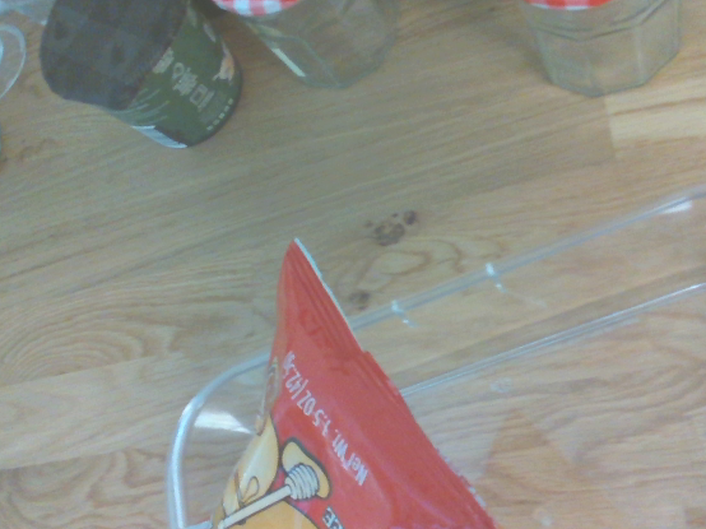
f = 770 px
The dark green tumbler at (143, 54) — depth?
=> It's about 15.7 in away.
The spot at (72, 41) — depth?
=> It's about 16.6 in away.
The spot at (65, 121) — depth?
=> It's about 20.5 in away.
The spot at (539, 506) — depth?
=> It's about 13.2 in away.
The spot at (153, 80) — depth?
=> It's about 16.0 in away.
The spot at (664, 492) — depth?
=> It's about 12.6 in away.
